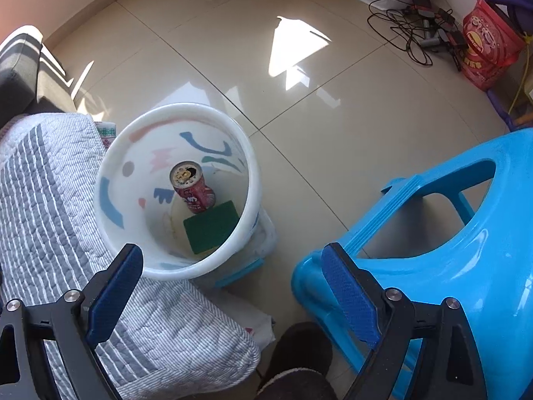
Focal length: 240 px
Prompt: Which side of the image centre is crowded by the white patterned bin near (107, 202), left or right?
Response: Left

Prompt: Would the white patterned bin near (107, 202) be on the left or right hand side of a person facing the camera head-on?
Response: Right

